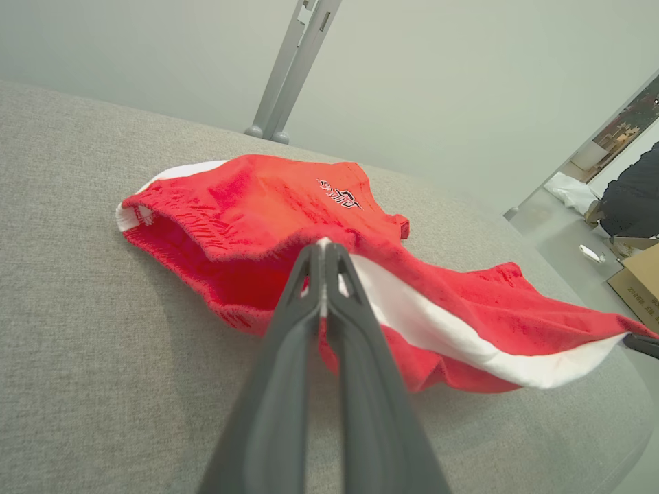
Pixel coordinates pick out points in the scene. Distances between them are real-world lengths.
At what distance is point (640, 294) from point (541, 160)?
145.5cm

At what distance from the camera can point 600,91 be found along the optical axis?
100.4 cm

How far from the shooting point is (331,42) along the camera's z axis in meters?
0.653

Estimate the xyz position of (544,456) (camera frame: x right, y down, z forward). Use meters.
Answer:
(0.194, 0.190, 0.307)

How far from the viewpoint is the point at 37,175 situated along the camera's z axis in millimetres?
228

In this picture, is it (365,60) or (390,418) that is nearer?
(390,418)

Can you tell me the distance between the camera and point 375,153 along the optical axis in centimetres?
91.4

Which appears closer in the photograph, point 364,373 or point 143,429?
point 364,373

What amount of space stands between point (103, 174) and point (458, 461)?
0.353 meters

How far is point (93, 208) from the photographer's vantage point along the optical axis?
232 mm

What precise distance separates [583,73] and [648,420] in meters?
0.911

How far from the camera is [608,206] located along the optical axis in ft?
9.031

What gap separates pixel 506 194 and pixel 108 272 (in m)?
1.349

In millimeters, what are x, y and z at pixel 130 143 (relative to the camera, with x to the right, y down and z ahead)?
(-188, -99, 302)

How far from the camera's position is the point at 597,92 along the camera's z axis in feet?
3.290

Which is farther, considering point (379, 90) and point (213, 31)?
point (379, 90)

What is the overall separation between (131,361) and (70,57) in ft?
1.937

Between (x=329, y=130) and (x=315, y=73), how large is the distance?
148 millimetres

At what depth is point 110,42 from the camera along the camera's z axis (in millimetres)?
515

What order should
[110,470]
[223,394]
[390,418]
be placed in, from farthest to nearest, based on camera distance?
[223,394], [110,470], [390,418]

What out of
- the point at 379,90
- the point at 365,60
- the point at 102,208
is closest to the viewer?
the point at 102,208

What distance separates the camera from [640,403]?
0.453 metres

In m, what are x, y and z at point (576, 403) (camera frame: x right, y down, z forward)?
(0.276, 0.175, 0.381)
